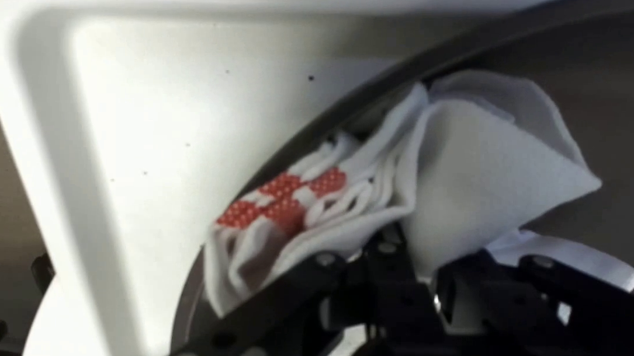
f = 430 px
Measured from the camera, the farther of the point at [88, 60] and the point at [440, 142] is the point at [88, 60].
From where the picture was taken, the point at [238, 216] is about 14.1 cm away.
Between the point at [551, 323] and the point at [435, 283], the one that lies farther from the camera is the point at [435, 283].
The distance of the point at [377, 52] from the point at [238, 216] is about 8.2 cm.
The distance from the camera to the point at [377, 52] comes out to 16.5 cm.
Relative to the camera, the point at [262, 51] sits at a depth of 16.5 cm.
